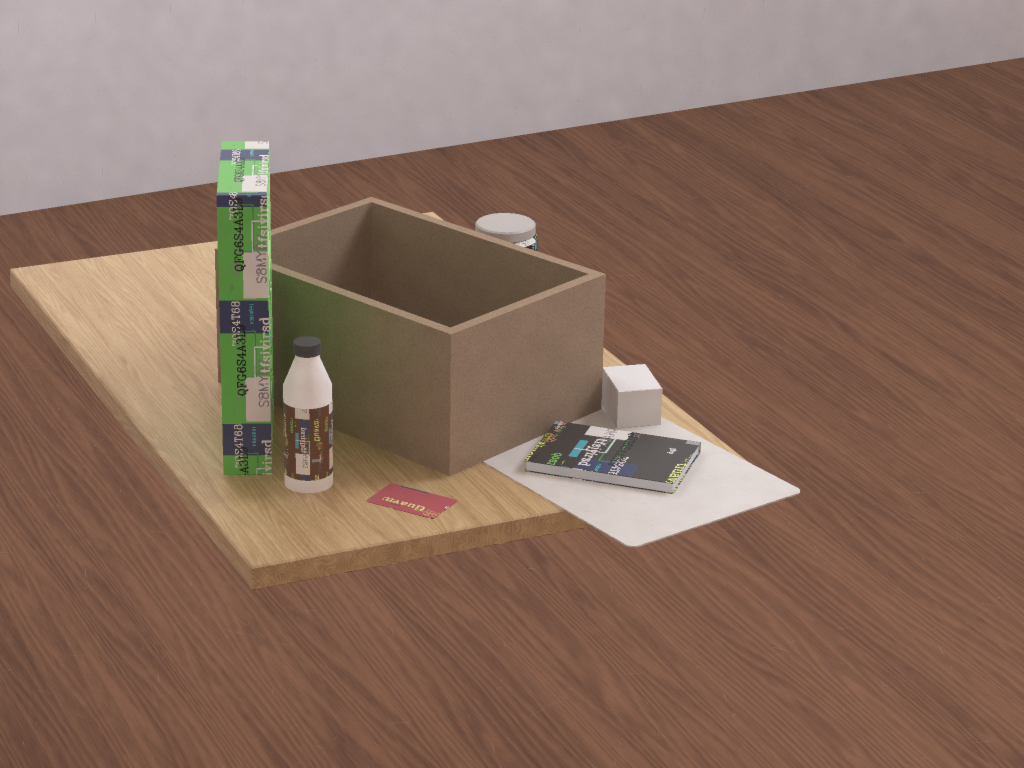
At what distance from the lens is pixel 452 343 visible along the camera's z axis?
3.022 meters

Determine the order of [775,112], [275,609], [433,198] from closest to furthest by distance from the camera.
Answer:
[275,609]
[433,198]
[775,112]

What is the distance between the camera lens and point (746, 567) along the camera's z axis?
4.517 m

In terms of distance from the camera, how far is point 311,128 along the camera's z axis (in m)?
6.305

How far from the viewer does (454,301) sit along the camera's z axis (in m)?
3.359

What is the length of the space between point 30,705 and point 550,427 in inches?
48.04

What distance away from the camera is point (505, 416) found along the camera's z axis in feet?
10.264

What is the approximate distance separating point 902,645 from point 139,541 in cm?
125.6

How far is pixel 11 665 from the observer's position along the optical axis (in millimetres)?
4172

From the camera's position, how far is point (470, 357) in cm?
305.2

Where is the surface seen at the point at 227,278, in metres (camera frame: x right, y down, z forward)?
(-0.306, -0.114, 2.987)

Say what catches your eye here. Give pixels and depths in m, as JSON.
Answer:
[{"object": "box", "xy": [631, 396], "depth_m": 3.199}]

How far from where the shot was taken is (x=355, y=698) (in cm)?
409.9

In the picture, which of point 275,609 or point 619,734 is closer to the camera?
point 619,734

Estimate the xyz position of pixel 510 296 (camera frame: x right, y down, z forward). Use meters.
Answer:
(-0.002, -0.104, 3.291)

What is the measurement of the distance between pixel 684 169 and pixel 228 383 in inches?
135.80

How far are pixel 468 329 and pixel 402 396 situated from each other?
0.122 m

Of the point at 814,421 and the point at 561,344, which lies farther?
the point at 814,421
